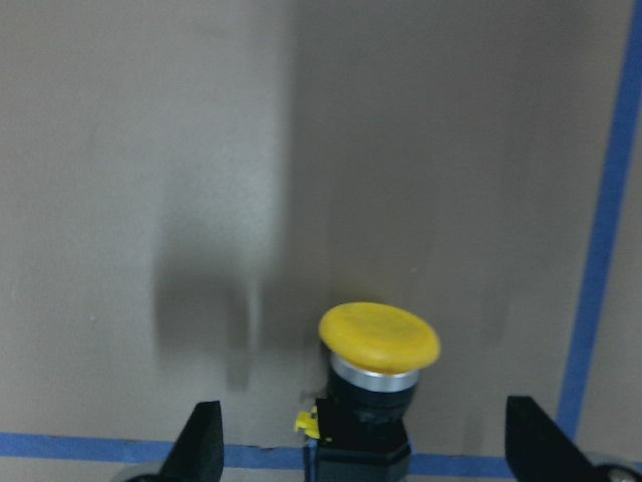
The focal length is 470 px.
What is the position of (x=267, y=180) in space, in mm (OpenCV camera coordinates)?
(-19, -21, 160)

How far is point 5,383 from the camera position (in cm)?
16.8

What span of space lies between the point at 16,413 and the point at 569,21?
0.785 ft

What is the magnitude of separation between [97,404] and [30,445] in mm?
31

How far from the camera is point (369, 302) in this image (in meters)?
0.171

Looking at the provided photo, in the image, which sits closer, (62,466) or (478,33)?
(478,33)

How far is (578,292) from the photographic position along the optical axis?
6.92 inches

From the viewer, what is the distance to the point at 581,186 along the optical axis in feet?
0.549

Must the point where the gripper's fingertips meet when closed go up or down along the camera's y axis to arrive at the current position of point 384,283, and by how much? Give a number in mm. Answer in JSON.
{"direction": "up", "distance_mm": 43}

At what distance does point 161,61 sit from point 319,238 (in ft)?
0.254

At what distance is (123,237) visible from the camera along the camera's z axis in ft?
0.526

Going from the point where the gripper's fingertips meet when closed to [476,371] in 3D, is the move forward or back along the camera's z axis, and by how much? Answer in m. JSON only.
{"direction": "forward", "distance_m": 0.020}

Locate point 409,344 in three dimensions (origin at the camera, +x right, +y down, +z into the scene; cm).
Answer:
(2.7, 3.1, 14.3)

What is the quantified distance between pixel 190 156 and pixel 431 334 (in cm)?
10.0

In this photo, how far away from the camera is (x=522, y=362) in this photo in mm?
180

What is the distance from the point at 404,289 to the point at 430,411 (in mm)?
51

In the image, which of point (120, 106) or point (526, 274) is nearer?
point (120, 106)

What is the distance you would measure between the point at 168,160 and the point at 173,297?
0.048 m

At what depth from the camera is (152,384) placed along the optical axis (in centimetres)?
17.2

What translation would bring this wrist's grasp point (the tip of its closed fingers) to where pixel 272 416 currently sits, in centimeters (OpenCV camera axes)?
(-3.2, 0.8, 1.7)

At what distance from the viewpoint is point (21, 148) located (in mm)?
152

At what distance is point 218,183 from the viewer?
6.26 inches

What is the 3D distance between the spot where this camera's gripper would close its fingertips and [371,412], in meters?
0.015

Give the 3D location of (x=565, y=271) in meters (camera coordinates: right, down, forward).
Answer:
(0.090, 0.011, 0.174)
